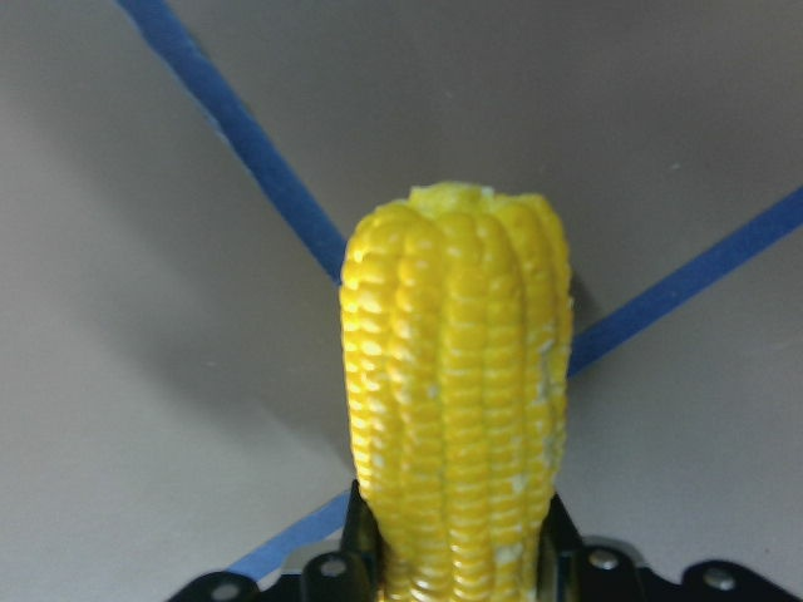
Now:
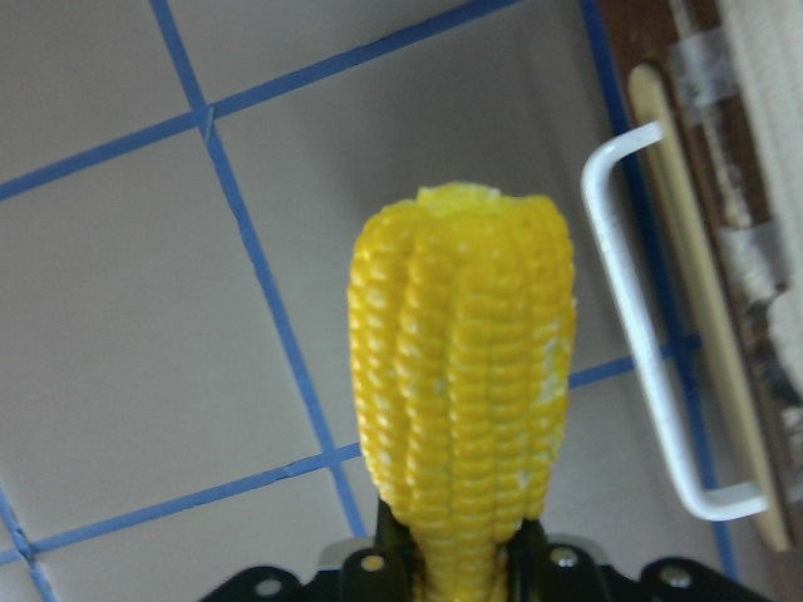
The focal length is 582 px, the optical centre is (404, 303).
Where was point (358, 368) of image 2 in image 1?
moved
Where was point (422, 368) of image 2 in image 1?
moved
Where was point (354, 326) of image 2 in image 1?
moved
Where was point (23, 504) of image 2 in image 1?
out of view
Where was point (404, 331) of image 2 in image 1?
moved
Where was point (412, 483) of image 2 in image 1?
moved
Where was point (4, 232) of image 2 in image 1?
out of view
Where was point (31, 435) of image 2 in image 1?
out of view
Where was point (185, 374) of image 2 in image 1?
[71, 364]
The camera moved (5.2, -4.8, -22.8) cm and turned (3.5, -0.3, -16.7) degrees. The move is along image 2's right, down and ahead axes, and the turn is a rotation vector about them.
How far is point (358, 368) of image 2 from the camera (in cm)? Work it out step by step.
In image 1: it moved, so can't triangulate
Depth by eye ≈ 13.0 cm
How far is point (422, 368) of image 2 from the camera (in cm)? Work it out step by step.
In image 1: it moved, so can't triangulate
Depth by eye ≈ 12.0 cm
